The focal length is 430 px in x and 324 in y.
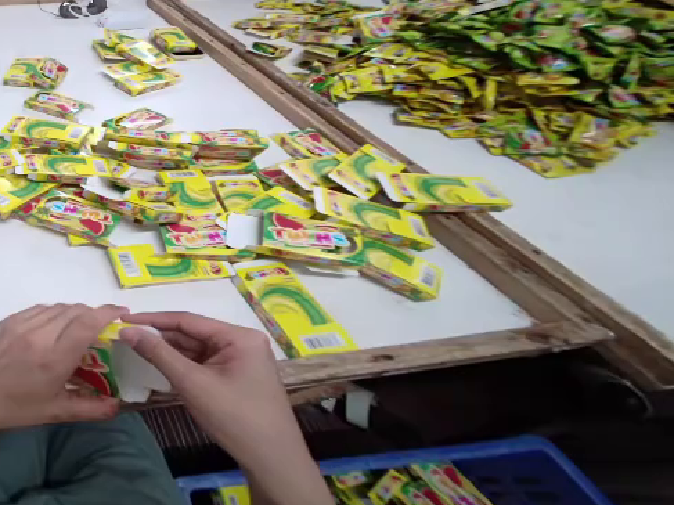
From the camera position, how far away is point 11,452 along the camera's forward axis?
1.392 ft

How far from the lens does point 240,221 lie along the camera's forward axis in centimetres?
52.7

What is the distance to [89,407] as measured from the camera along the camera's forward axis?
0.957 feet

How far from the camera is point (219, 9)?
1534 millimetres

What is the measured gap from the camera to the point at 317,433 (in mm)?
1218

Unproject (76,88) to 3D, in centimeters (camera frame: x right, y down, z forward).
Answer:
(-34.0, -34.4, 62.7)

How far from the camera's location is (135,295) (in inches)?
18.43

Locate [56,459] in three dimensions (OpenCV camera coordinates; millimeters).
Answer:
(-274, 330, 500)

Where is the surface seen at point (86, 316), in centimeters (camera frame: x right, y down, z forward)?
(-13.8, 6.7, 28.4)

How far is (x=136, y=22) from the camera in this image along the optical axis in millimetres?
889

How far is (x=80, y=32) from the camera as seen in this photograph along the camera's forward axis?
75.1 cm

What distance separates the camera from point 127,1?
0.926 meters
